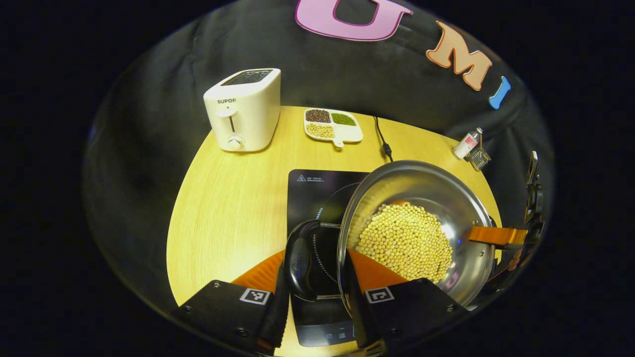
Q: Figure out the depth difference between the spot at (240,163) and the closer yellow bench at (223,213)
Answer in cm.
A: Something like 6.6 centimetres.
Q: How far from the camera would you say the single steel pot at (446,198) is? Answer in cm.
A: 19.7 centimetres.
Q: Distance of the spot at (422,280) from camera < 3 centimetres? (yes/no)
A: no
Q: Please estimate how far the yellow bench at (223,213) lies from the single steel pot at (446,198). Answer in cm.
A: I get 38.4 centimetres.
